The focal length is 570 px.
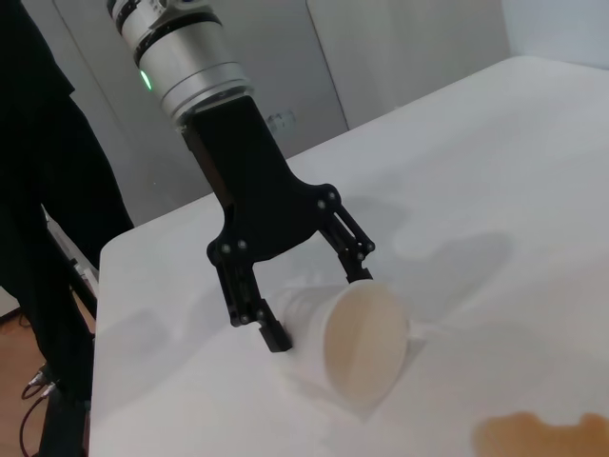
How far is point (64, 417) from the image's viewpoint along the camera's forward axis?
4.808 ft

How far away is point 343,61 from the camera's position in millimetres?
1930

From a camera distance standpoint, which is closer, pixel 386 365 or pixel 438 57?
pixel 386 365

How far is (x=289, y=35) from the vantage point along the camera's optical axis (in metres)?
2.004

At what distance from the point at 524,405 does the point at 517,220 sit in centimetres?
18.8

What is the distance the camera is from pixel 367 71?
178.5cm

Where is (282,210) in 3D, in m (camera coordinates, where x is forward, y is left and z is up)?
(0.338, 0.017, 0.011)

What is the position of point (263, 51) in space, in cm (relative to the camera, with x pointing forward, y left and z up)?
(201.2, 16.6, 62.0)

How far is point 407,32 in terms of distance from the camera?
56.84 inches

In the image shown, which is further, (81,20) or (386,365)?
(81,20)

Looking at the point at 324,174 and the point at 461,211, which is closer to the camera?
the point at 461,211

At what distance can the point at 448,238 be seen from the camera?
0.482 metres

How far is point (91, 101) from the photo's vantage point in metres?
1.936

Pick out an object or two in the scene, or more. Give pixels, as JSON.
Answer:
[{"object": "tipped clear cup", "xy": [356, 342]}]

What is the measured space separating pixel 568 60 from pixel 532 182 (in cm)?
27.0

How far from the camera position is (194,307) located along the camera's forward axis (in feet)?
1.698

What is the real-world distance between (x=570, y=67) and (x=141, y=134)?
1613 millimetres

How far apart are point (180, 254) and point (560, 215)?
0.371m
